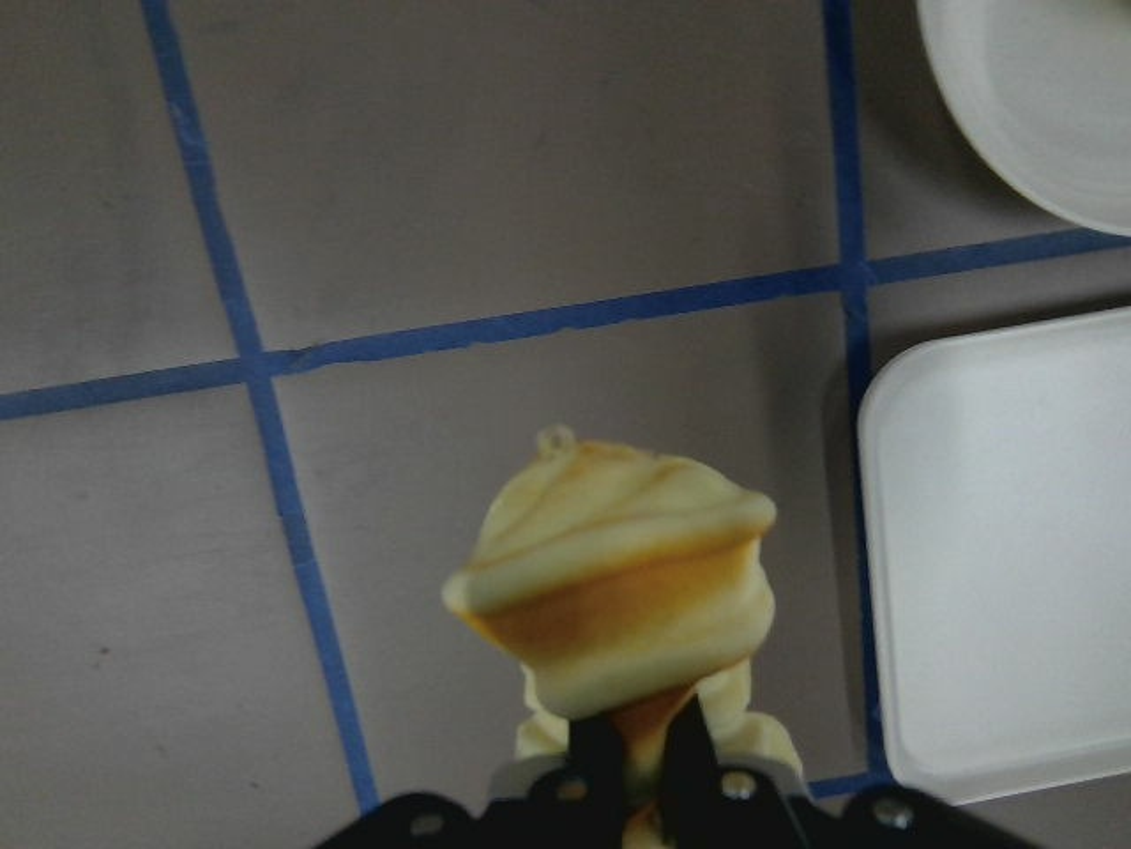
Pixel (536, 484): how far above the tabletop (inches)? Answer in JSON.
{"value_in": 6.9}

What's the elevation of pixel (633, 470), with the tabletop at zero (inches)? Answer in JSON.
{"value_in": 7.0}

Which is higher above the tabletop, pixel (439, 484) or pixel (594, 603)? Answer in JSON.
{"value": "pixel (594, 603)"}

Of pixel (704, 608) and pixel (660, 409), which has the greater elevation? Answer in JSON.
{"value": "pixel (704, 608)"}

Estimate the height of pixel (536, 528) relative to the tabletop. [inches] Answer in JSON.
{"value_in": 7.2}

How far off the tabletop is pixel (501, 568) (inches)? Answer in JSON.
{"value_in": 7.3}

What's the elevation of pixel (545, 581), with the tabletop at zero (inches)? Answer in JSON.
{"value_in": 7.5}

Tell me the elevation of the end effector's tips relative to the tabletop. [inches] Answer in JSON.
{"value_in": 7.2}

